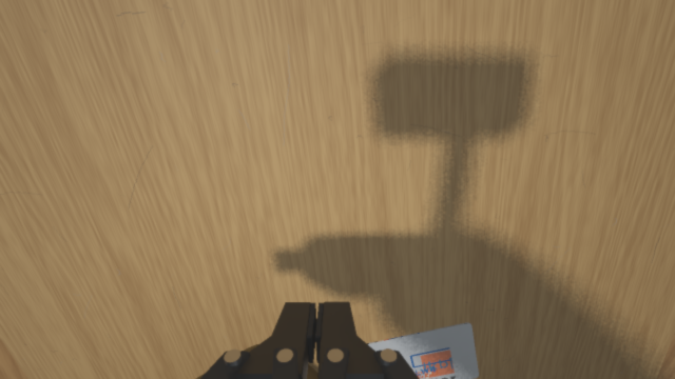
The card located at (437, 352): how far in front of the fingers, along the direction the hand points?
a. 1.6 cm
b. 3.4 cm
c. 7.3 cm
c.
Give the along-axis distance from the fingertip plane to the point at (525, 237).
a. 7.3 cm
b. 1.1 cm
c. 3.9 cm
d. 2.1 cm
a.
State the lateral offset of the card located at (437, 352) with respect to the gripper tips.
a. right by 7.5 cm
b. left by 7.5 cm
a.
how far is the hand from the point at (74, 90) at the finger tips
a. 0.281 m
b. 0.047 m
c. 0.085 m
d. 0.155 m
d.
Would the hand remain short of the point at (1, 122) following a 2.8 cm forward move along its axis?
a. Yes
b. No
a.
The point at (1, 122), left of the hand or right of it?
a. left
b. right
a.
